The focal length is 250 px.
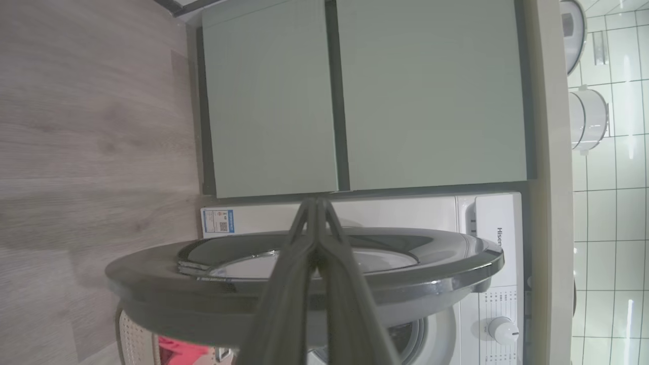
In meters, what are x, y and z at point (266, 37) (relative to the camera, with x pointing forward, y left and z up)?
(0.686, 0.164, 0.432)

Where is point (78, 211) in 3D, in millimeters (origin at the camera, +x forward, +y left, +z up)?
(493, 512, -41)

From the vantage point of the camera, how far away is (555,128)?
48.4 centimetres

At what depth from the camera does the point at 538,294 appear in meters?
0.537

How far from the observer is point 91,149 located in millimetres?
524

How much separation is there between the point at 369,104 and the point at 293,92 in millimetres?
211

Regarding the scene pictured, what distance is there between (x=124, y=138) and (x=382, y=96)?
0.640 meters

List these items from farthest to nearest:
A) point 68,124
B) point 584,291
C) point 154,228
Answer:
point 584,291
point 154,228
point 68,124

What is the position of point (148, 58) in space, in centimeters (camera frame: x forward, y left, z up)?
(67.3, 49.4, 37.5)

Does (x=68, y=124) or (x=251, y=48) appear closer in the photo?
(x=68, y=124)

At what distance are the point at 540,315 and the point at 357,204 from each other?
48.4 centimetres

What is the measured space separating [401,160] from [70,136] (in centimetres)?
71.8

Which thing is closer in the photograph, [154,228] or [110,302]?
[110,302]

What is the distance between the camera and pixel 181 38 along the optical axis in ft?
2.593

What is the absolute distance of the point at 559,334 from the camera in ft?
1.641

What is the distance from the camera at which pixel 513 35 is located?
0.511 metres

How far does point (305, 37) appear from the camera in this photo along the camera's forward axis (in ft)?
2.140

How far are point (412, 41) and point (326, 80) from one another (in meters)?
0.222

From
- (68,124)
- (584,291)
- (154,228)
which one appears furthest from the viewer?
(584,291)

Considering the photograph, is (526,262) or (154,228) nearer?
(526,262)

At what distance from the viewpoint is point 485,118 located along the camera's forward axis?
1.763 ft

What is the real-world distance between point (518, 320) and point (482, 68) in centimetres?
56.8

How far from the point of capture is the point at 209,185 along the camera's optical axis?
2.591 feet
